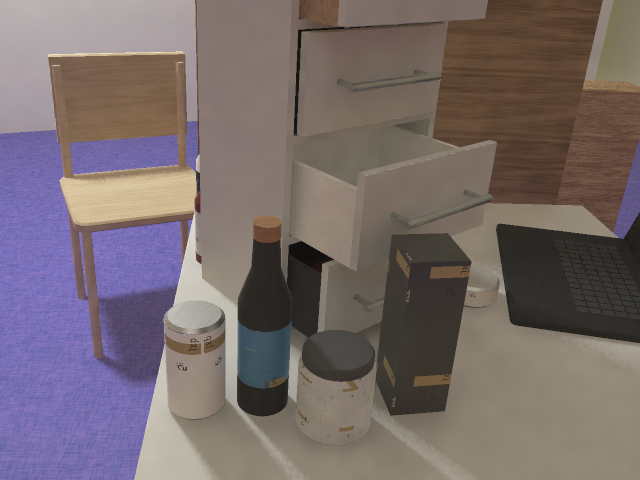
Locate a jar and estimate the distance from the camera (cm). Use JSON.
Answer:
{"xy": [335, 387], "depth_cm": 68.6}

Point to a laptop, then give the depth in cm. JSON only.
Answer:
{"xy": [572, 281], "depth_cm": 108.0}

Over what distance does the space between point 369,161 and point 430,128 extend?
0.363 feet

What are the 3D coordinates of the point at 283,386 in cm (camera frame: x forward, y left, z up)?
(75.9, 4.2, -16.8)

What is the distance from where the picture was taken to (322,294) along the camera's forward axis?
84.0 centimetres

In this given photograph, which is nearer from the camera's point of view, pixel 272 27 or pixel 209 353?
pixel 209 353

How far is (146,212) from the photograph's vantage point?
1954 millimetres

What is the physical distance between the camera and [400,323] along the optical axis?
727mm

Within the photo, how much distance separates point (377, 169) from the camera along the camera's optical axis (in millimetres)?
747

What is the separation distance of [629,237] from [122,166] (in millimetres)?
2930

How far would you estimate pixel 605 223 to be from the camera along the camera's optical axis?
103.82 inches

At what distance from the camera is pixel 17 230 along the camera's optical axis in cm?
283.1

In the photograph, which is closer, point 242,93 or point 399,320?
point 399,320

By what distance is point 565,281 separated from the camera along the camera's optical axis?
3.544 ft

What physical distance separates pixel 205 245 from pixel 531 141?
0.85 m

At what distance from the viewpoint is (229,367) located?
0.84m

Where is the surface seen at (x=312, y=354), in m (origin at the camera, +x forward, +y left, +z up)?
(0.703, 0.008, -0.121)

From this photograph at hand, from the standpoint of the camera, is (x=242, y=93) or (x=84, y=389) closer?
(x=242, y=93)

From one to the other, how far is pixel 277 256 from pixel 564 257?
662mm
